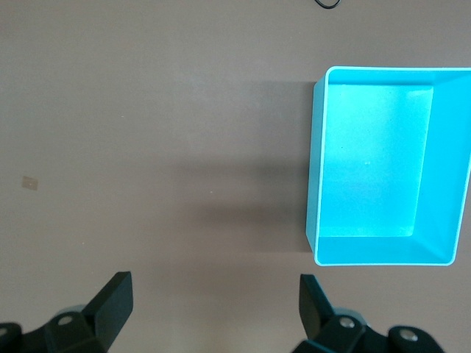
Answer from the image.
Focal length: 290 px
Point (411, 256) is eight centimetres above the tabletop.
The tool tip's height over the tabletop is thirty-nine centimetres.
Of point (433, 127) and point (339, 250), point (339, 250) is higher.
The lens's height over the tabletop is fifty-four centimetres.
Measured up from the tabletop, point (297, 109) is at zero centimetres.
